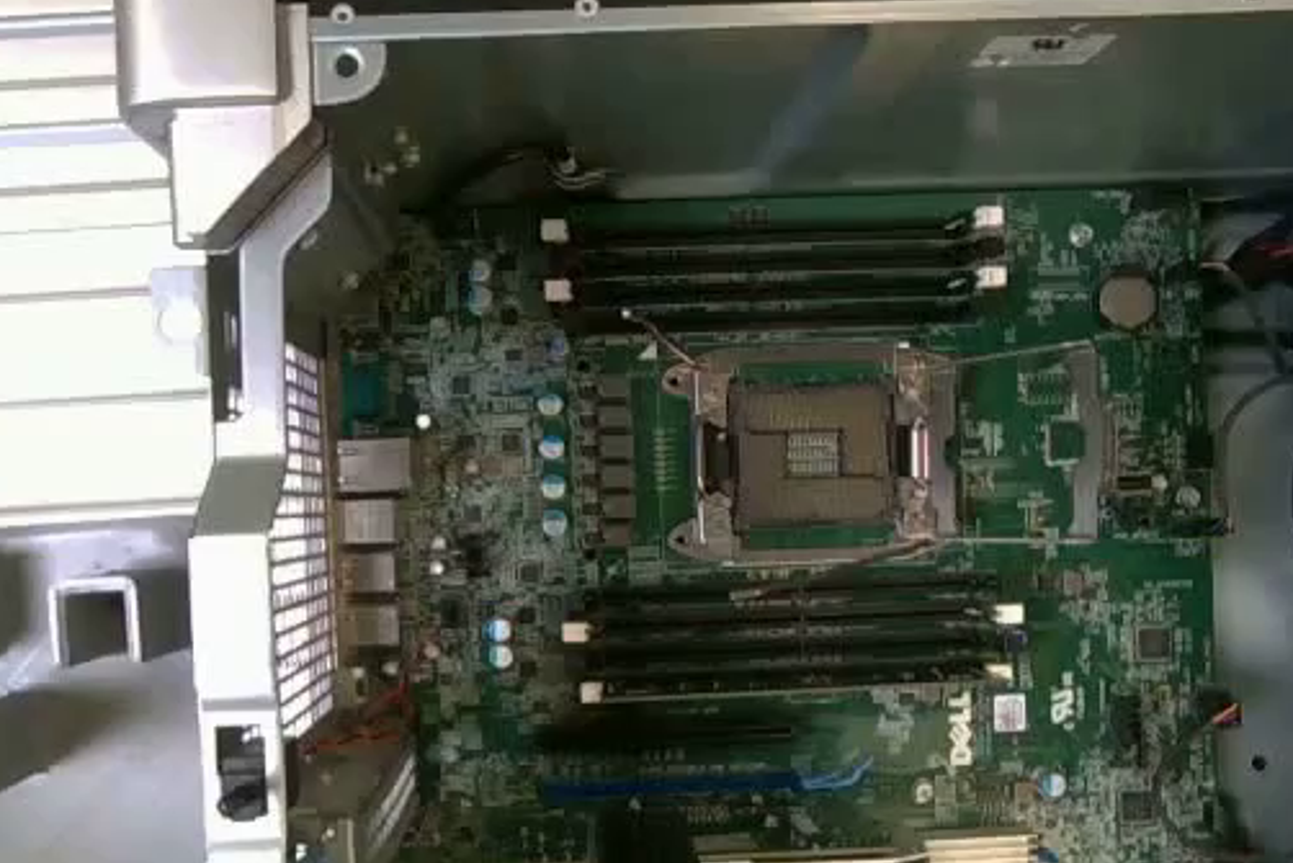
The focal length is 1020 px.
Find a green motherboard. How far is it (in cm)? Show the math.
Pixel: (807, 524)
Edges: (399, 621), (1212, 605)
Size in the image = sqrt((1212 - 399)^2 + (621 - 605)^2) = 813 px
True size: about 29.4 cm
Depth = focal length * true size / size in the image = 1020 * 29.4 / 813 = 36.9 cm
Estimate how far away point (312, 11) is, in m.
0.21
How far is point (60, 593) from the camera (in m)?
0.33
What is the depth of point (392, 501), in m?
0.34
